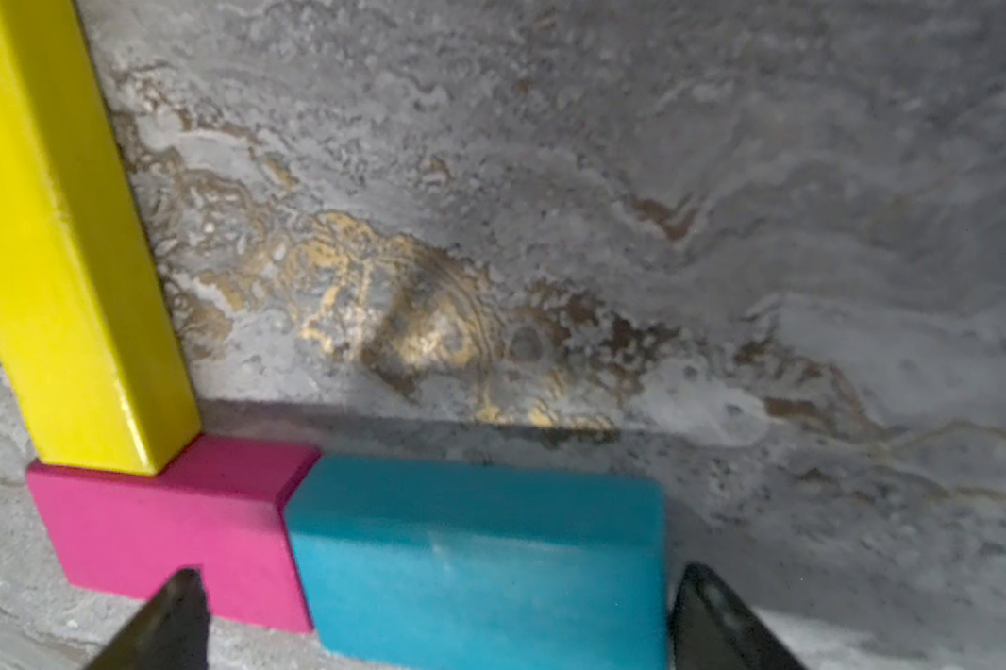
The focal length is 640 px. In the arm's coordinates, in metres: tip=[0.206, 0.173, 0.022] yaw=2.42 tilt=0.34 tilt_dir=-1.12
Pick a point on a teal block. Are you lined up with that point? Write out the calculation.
Teal block: pixel (480, 563)
Going straight down, the gripper lands at: (455, 590)
Gap right in the image ≈ 0.004 m
Gap up in the image ≈ 0.006 m
Image right, in the arm's axes = (cos(yaw), sin(yaw)) = (cos(2.42), sin(2.42)) = (-0.751, 0.661)
Image up, in the arm's axes = (-sin(yaw), cos(yaw)) = (-0.661, -0.751)
Move = gap right × image right + gap up × image up = 0.004 × (-0.751, 0.661) + 0.006 × (-0.661, -0.751) = (-0.007, -0.002) m
New position = tip + move = (0.206, 0.173) + (-0.007, -0.002) = (0.199, 0.171) m
Length of the move = √((-0.007)² + (-0.002)²) = 0.007 m
Lined up (within 0.02 m)? 0.007 < 0.02, so yes
